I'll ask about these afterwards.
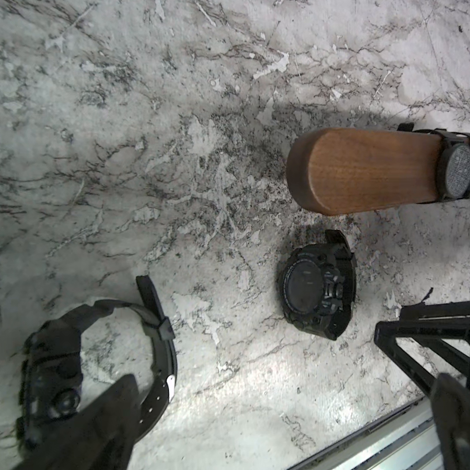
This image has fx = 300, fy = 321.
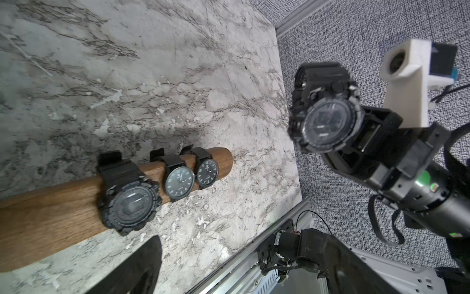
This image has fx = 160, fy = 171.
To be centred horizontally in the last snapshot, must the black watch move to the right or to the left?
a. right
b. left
a.
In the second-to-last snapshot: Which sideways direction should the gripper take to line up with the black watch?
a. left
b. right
b.
